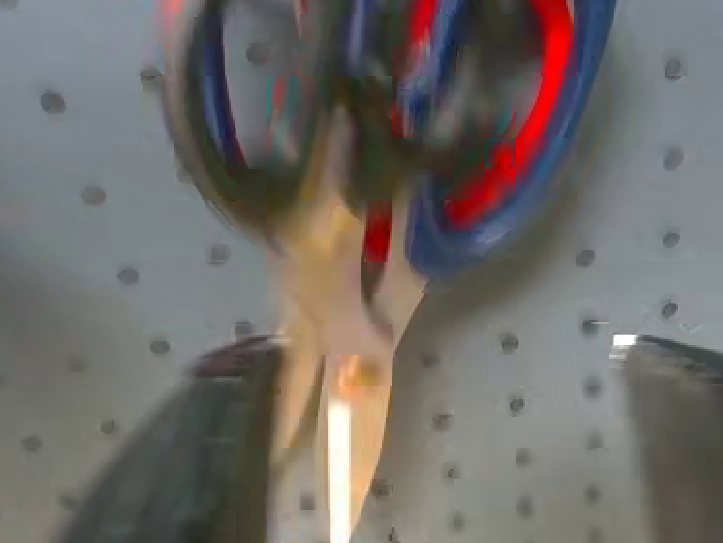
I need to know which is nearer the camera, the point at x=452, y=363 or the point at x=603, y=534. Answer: The point at x=452, y=363 is closer to the camera.
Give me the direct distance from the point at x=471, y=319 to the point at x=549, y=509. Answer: That's roughly 94 millimetres.
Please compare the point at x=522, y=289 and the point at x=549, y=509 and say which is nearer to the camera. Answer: That's the point at x=522, y=289.
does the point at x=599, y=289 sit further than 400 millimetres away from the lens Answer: no
